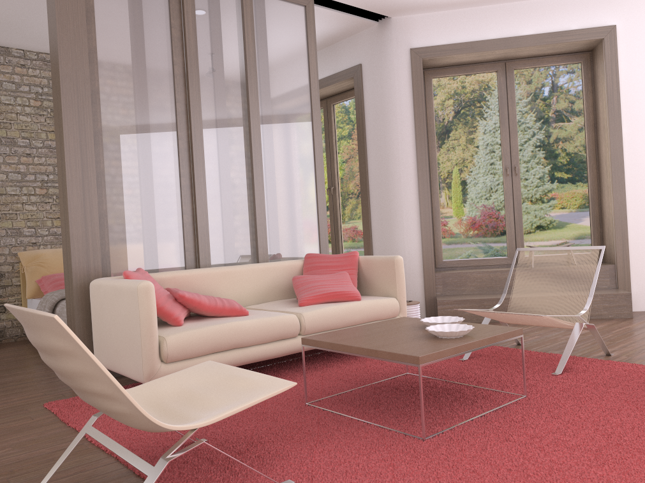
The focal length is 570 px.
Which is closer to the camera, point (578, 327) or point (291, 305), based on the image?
point (578, 327)

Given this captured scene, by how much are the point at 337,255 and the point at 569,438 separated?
2.69 metres

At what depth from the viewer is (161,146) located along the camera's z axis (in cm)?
445

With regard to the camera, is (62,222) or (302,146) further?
(302,146)

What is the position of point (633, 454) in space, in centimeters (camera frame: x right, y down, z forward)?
(121, 83, 221)

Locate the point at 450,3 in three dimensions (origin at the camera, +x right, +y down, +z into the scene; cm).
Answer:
(131, -243, 577)

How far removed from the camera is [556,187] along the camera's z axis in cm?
615

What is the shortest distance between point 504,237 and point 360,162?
71.4 inches

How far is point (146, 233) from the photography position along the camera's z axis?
435 cm

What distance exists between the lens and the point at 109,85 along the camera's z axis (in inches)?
166

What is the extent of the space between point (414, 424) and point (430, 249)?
3441 mm

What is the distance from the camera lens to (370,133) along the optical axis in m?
6.38

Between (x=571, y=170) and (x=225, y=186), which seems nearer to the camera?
(x=225, y=186)

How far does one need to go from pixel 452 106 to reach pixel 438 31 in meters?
0.82

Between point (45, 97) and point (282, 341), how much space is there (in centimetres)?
459

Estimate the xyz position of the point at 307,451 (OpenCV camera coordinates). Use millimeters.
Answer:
(-66, 912, 2458)

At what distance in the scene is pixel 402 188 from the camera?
6.07m

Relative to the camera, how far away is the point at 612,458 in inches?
86.0

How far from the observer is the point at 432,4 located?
5771 millimetres

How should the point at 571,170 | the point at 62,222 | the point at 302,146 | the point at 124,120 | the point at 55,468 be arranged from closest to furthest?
the point at 55,468 → the point at 62,222 → the point at 124,120 → the point at 302,146 → the point at 571,170

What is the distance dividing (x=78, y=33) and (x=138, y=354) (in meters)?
2.33

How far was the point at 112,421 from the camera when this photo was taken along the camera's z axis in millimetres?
3042

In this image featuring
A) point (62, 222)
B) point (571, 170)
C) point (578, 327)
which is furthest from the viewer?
point (571, 170)
